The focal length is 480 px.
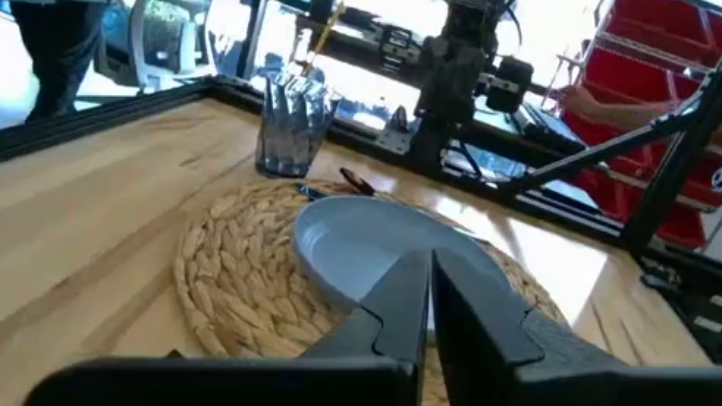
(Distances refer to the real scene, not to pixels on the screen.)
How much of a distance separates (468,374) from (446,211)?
1.844 ft

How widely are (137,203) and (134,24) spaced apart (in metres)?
2.261

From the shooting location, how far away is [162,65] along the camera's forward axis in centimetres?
263.5

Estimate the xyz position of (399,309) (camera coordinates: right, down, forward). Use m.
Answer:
(0.006, 0.016, 0.073)

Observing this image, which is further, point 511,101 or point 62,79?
point 62,79

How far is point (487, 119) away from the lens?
1.037 meters

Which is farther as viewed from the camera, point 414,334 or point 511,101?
point 511,101

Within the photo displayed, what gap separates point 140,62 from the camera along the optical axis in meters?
2.457

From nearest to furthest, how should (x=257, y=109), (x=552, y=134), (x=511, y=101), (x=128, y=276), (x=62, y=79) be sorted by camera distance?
(x=128, y=276) < (x=511, y=101) < (x=257, y=109) < (x=552, y=134) < (x=62, y=79)

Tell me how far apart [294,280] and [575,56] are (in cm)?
252.5

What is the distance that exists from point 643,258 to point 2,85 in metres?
2.585

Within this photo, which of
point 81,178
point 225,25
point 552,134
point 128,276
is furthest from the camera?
point 225,25

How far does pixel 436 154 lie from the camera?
72.3 centimetres

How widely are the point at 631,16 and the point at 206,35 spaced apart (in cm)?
239.3

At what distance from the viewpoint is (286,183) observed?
20.94 inches

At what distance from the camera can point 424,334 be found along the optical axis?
6.8cm

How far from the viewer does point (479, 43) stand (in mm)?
560

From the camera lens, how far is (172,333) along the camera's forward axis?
0.981ft

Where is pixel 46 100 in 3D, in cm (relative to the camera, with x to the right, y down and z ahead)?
(-123.3, -40.4, 191.0)

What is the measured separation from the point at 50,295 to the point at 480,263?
0.336m

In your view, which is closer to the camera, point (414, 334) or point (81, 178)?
point (414, 334)

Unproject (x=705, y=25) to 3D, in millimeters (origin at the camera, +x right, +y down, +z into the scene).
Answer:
(1615, -832, 2098)

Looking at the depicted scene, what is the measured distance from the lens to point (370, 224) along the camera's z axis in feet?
1.518
